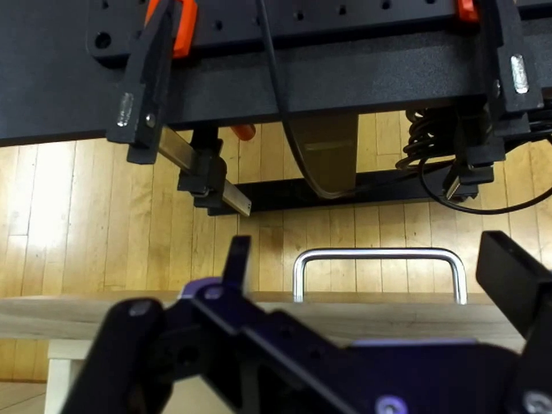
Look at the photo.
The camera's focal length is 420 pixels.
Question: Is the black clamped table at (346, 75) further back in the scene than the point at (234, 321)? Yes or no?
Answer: Yes

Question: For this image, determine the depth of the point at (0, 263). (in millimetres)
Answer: Approximately 1084 mm

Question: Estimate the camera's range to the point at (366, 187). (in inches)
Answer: Approximately 34 in

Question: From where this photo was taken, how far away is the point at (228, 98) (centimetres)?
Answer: Approximately 25 cm

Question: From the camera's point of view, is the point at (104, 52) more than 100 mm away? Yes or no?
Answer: Yes

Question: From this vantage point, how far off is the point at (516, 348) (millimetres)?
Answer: Approximately 192 mm

